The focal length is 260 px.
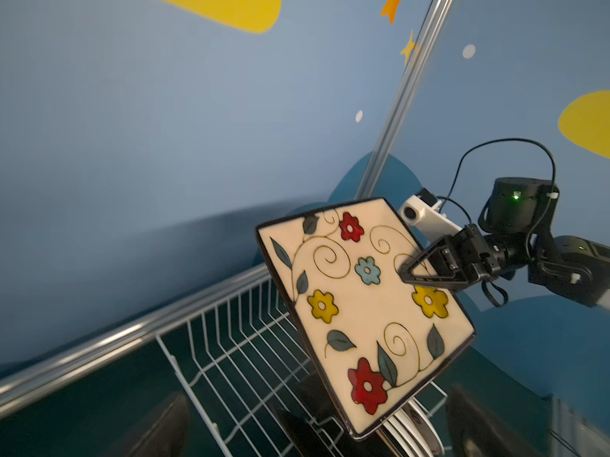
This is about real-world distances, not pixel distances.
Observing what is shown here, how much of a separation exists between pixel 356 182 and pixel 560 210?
48.9 cm

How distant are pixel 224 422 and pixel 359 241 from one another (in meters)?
0.34

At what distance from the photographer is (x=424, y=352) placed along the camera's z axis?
9.95 inches

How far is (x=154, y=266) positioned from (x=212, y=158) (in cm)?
18.9

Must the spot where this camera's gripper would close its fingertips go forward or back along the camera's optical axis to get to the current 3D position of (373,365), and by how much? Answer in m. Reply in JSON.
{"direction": "forward", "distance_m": 0.137}

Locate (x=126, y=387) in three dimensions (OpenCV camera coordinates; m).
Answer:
(-0.275, 0.231, 0.395)

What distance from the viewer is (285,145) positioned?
0.48 metres

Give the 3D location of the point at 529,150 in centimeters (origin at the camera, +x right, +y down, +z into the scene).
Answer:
(51.1, -16.5, 56.8)

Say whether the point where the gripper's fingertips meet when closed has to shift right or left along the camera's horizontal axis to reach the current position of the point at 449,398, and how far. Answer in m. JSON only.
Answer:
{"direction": "right", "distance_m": 0.046}

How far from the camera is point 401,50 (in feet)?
1.94

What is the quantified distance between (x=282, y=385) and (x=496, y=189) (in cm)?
45.8

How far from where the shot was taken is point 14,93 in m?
0.22

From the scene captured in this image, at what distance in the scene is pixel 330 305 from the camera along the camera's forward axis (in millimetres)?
251

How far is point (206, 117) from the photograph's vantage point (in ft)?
1.13

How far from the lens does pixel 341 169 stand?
2.230 feet

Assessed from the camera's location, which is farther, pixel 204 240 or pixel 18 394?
pixel 204 240

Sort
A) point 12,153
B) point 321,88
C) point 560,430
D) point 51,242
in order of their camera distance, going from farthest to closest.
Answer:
1. point 560,430
2. point 321,88
3. point 51,242
4. point 12,153

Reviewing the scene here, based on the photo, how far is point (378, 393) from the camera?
0.708 feet

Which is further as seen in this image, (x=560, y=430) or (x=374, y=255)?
(x=560, y=430)

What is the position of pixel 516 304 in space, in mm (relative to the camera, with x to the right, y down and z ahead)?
(545, 183, 628)

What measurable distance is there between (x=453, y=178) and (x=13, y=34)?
0.78 meters

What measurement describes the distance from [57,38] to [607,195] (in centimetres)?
87.7

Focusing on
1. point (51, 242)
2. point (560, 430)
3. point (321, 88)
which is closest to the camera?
point (51, 242)

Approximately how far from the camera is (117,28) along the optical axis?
24.4cm

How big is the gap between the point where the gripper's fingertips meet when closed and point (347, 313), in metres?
0.17

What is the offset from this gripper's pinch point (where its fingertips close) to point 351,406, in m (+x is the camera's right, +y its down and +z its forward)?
(0.035, 0.083, 0.112)

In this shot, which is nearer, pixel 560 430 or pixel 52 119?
pixel 52 119
